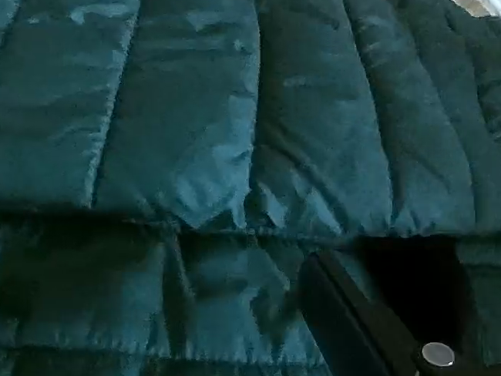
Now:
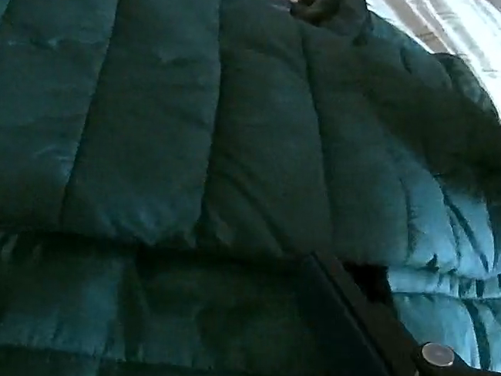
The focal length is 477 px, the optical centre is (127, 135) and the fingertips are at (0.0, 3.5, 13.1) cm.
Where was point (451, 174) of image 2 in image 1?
out of view
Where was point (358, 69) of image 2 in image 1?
[405, 30]
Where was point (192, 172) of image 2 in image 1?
[236, 143]
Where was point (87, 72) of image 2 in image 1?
[115, 45]
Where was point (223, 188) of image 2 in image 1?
[272, 159]
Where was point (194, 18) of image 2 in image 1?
out of view
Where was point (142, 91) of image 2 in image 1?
[176, 61]
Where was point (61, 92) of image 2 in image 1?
[88, 67]
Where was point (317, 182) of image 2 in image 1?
[374, 147]
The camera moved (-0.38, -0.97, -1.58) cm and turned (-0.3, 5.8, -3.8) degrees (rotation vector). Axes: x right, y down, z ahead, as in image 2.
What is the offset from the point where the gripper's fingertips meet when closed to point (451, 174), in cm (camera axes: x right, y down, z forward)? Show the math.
Match in image 1: out of view, so can't triangulate
Depth by eye ≈ 21.1 cm
Right of the camera ≈ 17.3 cm
Down from the camera ≈ 2.1 cm
Offset = (right, down, depth) − fingertips = (17.3, 2.1, 21.1) − (0.0, 3.5, 13.1) = (17.3, -1.4, 8.0) cm
Would the fingertips close on that exact spot? no
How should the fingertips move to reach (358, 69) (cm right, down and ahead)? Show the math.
Match in image 1: (405, 30)
Lens distortion: too large to triangulate
Depth by eye ≈ 23.4 cm
Right of the camera ≈ 12.5 cm
Down from the camera ≈ -3.6 cm
Offset = (right, down, depth) − fingertips = (12.5, -3.6, 23.4) − (0.0, 3.5, 13.1) = (12.5, -7.1, 10.3) cm
Would the fingertips close on that exact spot? no
